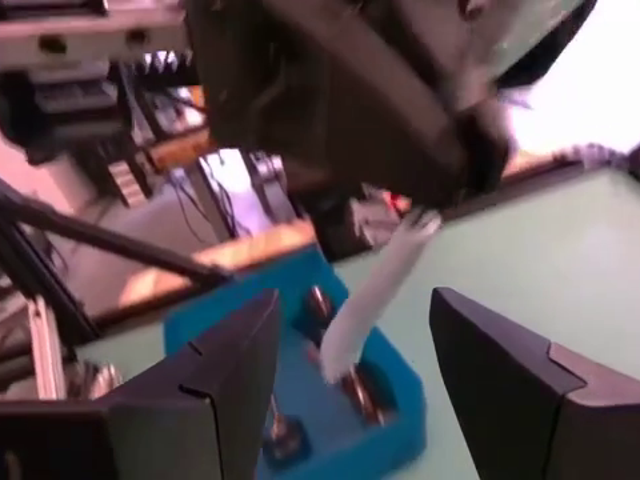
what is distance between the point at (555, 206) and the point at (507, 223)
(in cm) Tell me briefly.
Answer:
Best guess: 6.3 centimetres.
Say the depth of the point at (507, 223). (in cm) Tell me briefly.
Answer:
53.3 centimetres.
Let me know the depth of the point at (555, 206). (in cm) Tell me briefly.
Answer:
Looks like 53.0 centimetres.
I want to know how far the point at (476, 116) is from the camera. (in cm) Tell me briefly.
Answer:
Roughly 7.0 centimetres.
